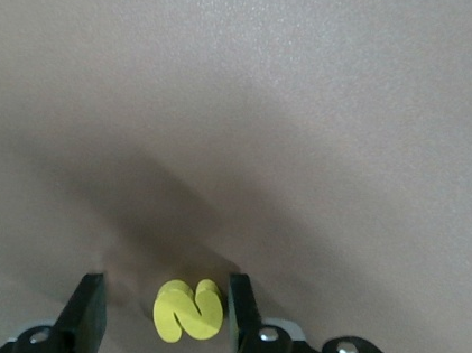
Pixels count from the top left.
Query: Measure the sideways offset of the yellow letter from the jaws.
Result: right by 0.5cm
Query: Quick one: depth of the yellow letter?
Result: 15.3cm
